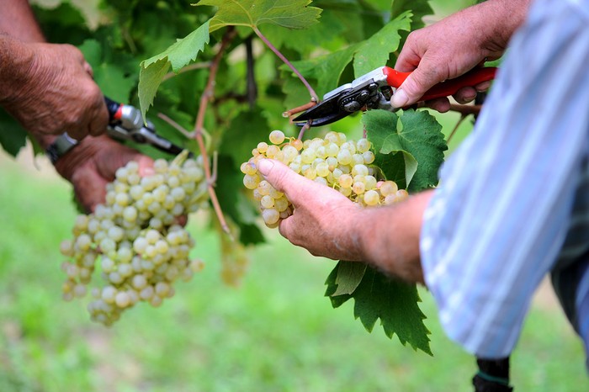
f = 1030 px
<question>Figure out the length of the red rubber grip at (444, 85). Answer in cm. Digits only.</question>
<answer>10.0</answer>
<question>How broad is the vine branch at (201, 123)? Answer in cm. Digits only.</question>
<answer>0.8</answer>
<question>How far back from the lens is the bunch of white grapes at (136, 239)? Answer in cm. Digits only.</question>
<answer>108.4</answer>
